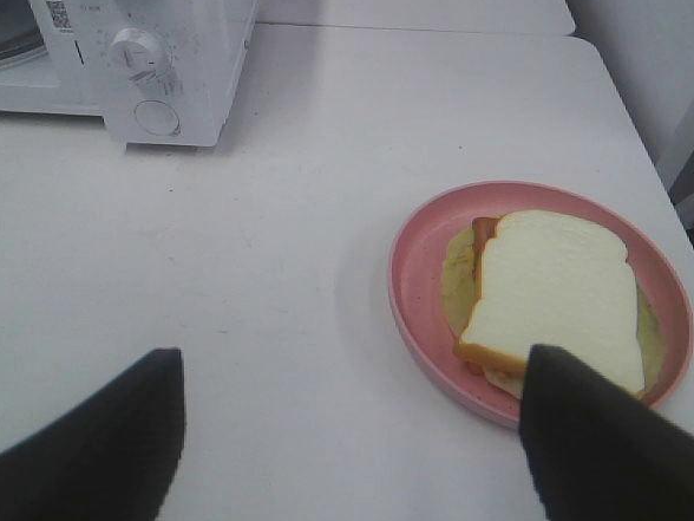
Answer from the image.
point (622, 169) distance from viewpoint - 21.2 inches
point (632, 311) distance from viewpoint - 15.0 inches
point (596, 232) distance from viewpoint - 16.5 inches
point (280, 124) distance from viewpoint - 22.4 inches
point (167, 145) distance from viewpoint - 21.4 inches
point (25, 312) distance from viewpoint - 16.8 inches
